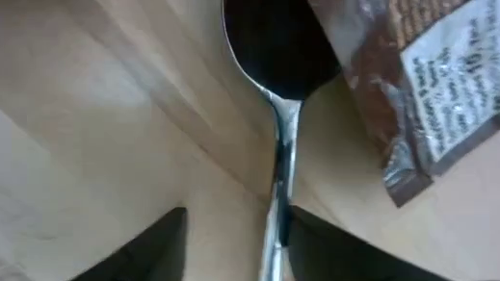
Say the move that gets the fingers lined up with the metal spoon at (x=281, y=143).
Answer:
It needs 1.1 centimetres to the right and 3.0 centimetres up.
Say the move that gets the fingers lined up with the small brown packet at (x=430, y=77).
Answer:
It needs 4.6 centimetres to the right and 5.0 centimetres up.
